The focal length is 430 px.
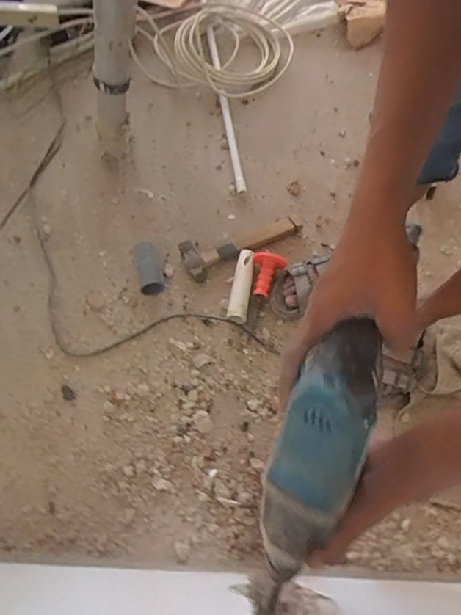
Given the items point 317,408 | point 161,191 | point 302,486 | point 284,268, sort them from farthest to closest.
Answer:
point 161,191, point 284,268, point 302,486, point 317,408

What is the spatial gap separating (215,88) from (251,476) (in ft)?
3.276

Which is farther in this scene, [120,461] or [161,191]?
[161,191]

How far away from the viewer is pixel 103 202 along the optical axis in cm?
110.2

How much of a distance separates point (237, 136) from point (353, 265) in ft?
3.144

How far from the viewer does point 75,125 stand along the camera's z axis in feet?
3.958

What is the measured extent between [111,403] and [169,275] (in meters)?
0.317

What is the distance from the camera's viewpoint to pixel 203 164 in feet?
3.784

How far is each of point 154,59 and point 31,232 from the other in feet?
2.024

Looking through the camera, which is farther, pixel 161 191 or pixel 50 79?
pixel 50 79

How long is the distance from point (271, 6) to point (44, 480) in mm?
1487

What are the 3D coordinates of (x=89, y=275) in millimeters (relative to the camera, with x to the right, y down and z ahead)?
(-328, -74, 1007)

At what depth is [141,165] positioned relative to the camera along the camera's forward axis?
1.173 m

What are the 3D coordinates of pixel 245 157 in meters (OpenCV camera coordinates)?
(0.040, -0.398, 1.151)

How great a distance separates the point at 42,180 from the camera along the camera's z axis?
1.125 meters

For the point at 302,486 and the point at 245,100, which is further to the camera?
the point at 245,100

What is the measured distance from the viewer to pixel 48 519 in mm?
813

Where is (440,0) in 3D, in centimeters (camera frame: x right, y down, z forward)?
(13.9, -20.2, 28.6)

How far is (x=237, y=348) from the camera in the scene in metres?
0.954

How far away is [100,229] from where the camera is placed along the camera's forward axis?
1.067 meters

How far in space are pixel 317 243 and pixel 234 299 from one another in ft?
0.847

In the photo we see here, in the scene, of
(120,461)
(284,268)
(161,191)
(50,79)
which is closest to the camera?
(120,461)

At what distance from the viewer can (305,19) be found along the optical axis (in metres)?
1.358
